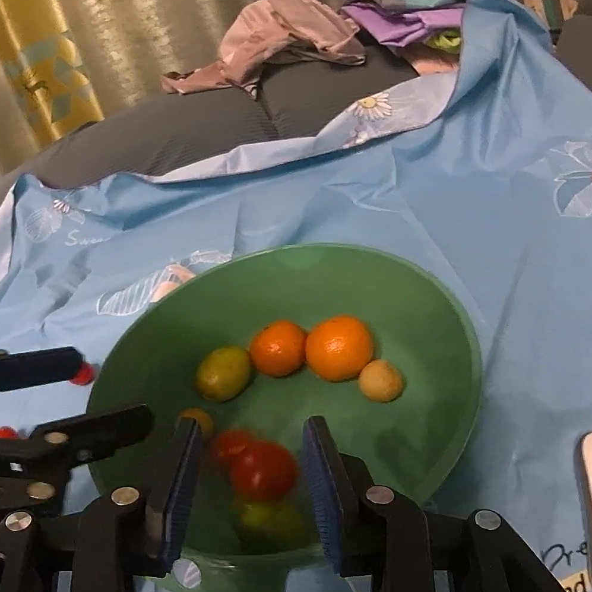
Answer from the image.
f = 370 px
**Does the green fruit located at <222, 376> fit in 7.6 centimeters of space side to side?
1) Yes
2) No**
1) Yes

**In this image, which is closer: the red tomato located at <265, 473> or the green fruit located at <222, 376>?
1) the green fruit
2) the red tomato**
2) the red tomato

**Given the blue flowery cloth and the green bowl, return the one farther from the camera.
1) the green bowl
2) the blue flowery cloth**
2) the blue flowery cloth

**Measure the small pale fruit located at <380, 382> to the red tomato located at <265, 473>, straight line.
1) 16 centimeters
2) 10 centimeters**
2) 10 centimeters

